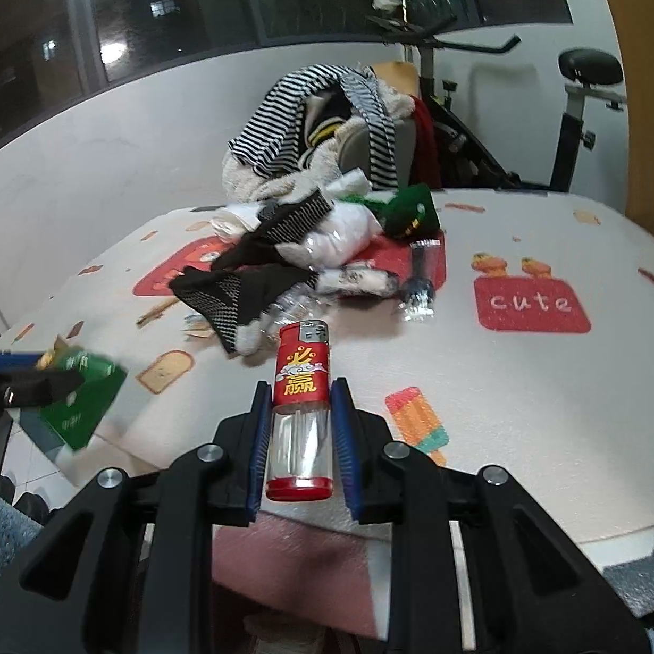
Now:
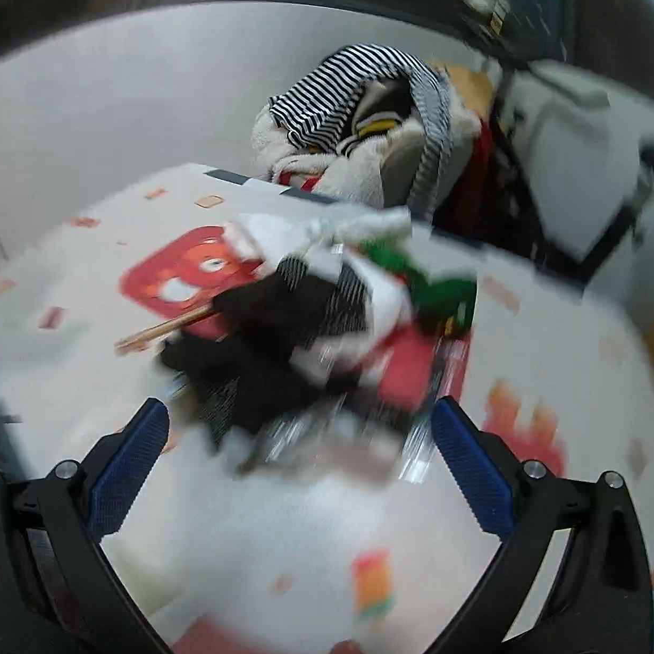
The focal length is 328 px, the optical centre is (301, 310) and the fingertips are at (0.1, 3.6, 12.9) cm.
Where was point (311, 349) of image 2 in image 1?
[291, 243]
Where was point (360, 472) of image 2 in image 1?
[368, 332]
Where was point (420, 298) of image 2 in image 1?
[383, 215]
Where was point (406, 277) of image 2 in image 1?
[367, 205]
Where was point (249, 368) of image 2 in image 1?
[244, 275]
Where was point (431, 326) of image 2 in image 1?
[402, 234]
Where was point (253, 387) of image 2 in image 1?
[250, 284]
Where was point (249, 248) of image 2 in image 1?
[234, 227]
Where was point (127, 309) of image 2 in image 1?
[142, 302]
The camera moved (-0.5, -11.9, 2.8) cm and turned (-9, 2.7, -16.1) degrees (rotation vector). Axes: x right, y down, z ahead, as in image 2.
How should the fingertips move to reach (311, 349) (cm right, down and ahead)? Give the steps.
Match in image 1: (291, 243)
Lens distortion: small
With the camera's turn undone = (291, 243) rotated by (9, -2.7, 16.1) degrees = (302, 185)
Disparity in y = 185 - 349 = -164 px
Pixels from centre = 185 - 310 = -125 px
Depth = (focal length * move down - pixels from centre * move ahead) / disparity = (328 * (-11.9) - (-125) * 2.8) / (-164) = (-3903.2 - (-350)) / (-164) = -3553.2 / (-164) = 21.7 cm
Right of the camera = (x - centre x) * depth / focal length = (311 - 301) * 21.7 / 328 = 0.7 cm
Down from the camera = (y - centre y) * depth / focal length = (349 - 310) * 21.7 / 328 = 2.6 cm
Offset = (right, down, depth) - fingertips = (0.7, 2.6, 21.7) - (0.1, 3.6, 12.9) = (0.6, -1.0, 8.8) cm
If I closed now, would that point be between the fingertips? no
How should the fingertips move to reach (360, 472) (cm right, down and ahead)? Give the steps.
Match in image 1: (368, 332)
Lens distortion: too large to triangulate
Depth ≈ 20.1 cm
Right of the camera ≈ 4.0 cm
Down from the camera ≈ 11.0 cm
Offset = (right, down, depth) - fingertips = (4.0, 11.0, 20.1) - (0.1, 3.6, 12.9) = (3.9, 7.4, 7.2) cm
If I closed now, would that point be between the fingertips? no
